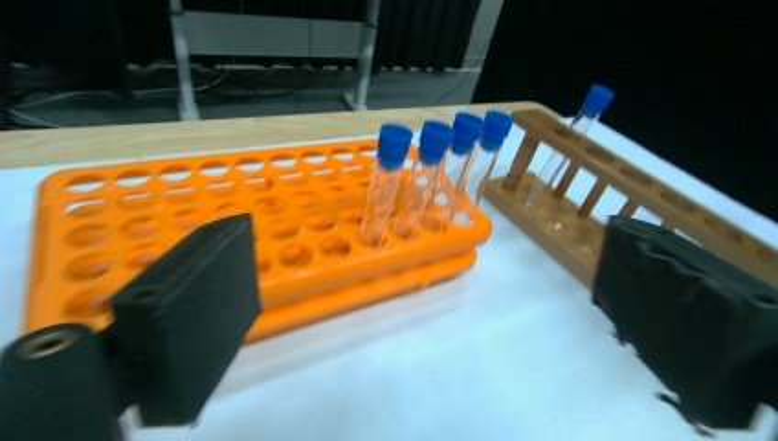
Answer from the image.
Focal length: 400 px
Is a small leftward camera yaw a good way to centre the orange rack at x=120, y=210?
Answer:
yes
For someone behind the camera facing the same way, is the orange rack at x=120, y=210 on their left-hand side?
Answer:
yes
